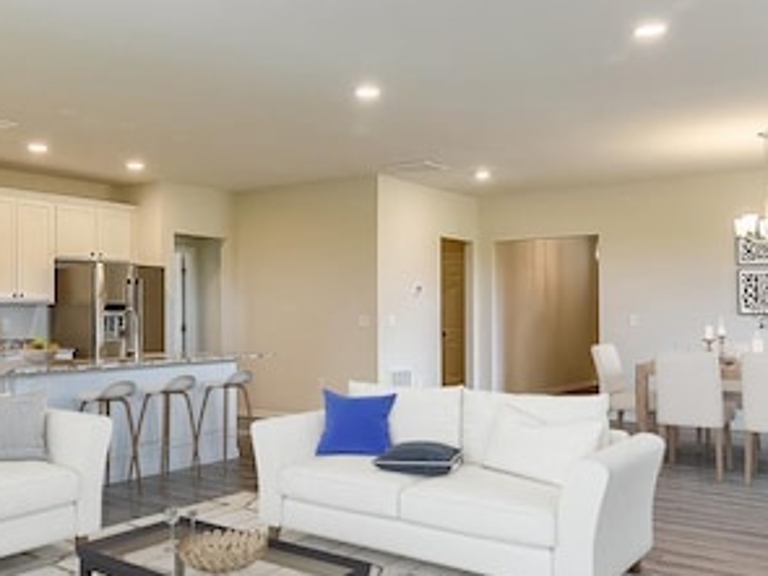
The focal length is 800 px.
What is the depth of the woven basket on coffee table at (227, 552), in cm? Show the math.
Endpoints: (178, 554), (267, 546)
Physical span ~ 31.7 cm
Span in the image = sqrt((267 - 178)**2 + (554 - 546)**2) = 89 px
Depth = focal length * physical span / span in the image = 800 * 31.7 / 89 = 284.9 cm
